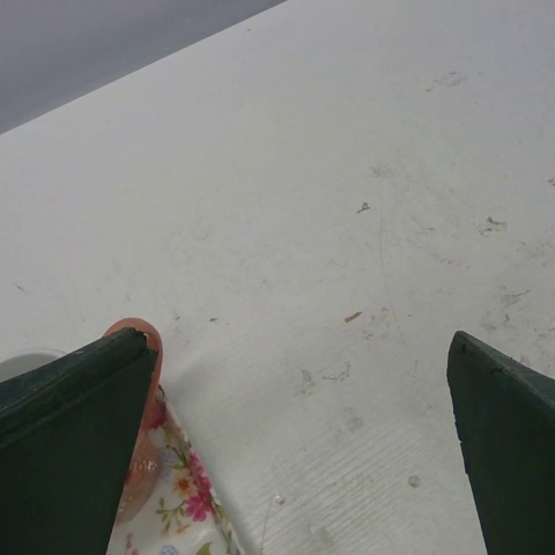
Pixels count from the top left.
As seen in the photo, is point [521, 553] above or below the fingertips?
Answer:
below
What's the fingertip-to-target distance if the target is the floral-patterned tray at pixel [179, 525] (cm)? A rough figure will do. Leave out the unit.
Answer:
20
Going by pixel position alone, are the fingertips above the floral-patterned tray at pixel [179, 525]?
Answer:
yes
